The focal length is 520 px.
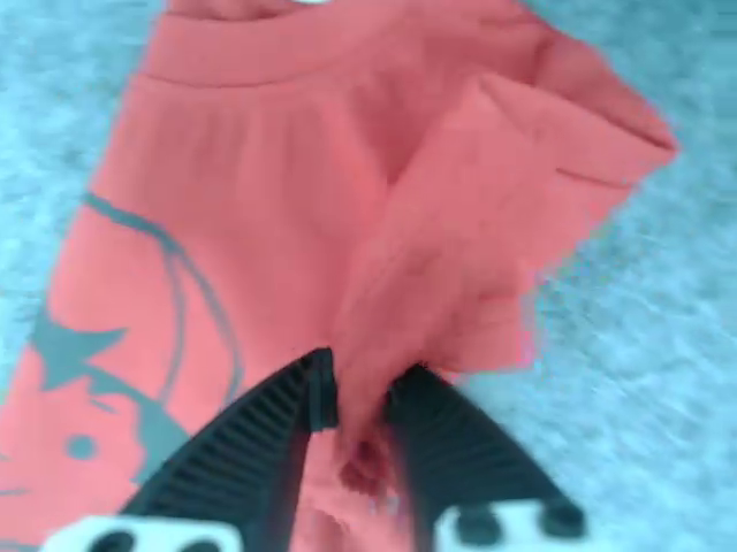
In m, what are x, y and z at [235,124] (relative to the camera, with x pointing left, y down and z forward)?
(0.036, -0.041, 0.142)

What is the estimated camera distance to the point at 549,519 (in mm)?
76

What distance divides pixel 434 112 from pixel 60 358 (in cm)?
13.1

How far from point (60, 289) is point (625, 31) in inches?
6.89

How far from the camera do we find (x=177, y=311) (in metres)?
0.15

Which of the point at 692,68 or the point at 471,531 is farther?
the point at 692,68

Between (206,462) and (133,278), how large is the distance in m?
0.08

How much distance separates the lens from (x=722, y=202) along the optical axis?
14.8cm

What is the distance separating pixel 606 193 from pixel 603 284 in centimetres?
3.2

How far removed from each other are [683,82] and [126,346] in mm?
175

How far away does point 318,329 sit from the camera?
151 millimetres

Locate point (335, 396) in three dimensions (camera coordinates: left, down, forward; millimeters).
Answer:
(8, 29, 125)

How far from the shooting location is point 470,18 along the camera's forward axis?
0.13 metres

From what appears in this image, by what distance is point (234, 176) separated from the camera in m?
0.14

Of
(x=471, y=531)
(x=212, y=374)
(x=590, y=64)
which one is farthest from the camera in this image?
(x=212, y=374)

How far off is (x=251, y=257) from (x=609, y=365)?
0.11 meters

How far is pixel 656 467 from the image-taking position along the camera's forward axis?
168mm

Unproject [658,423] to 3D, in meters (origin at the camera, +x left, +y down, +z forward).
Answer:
(-0.092, 0.046, 0.164)

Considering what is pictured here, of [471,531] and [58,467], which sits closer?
[471,531]

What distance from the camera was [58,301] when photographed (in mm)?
154

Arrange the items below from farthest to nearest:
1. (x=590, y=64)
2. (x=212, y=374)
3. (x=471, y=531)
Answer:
(x=212, y=374) > (x=590, y=64) > (x=471, y=531)

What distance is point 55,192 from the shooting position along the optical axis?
16.3 centimetres
